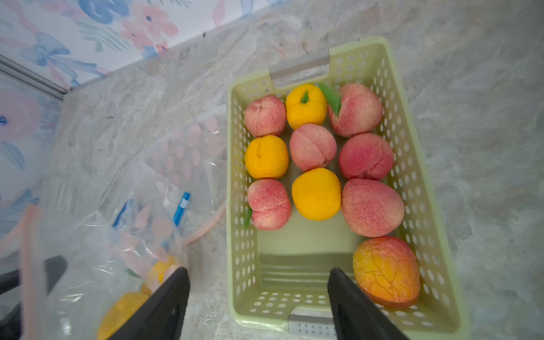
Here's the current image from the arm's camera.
Could you tell me how far to the left or right the pink peach at (312,144) is from the fingers? Give it in inches. Answer in a sentence.
Centering the tool tip on the pink peach at (312,144) calls for a sideways translation of 2.7 inches to the right.
Is the fingertip distance to the green basket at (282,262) shorter than 16 inches? Write 1 for yes and 0 for no.
1
Where is the pink peach at (312,144) vertically relative to where my hand is pointing, in the wrist camera image? Give it in inches. Answer in a sentence.
In the wrist view, the vertical jog that puts the tool tip in line with the pink peach at (312,144) is 0.1 inches up.
What is the depth gap between the gripper fingertips and the pink peach at (312,144), along the approach direction only? Give it in inches. Answer in a sentence.
The approach depth from the fingertips to the pink peach at (312,144) is about 7.1 inches.
